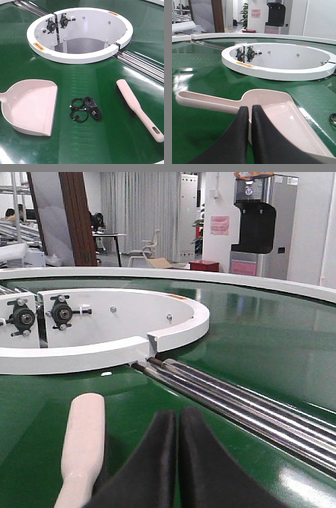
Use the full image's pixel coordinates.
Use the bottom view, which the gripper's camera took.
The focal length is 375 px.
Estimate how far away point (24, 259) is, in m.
1.91
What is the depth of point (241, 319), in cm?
100.4
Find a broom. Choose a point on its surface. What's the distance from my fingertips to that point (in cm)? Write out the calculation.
Where the fingertips would meet: pixel (174, 435), depth ≈ 12.0 cm
Broom: pixel (82, 445), depth ≈ 33.8 cm
Ahead = object depth − fingertip depth = 33.8 − 12.0 = 21.8 cm
Right of the fingertips ≈ -8.3 cm
Down from the fingertips ≈ 6.3 cm
Distance = √(ahead² + right² + down²) = √(21.8² + (-8.3)² + 6.3²) = 24.2 cm
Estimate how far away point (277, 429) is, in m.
0.48
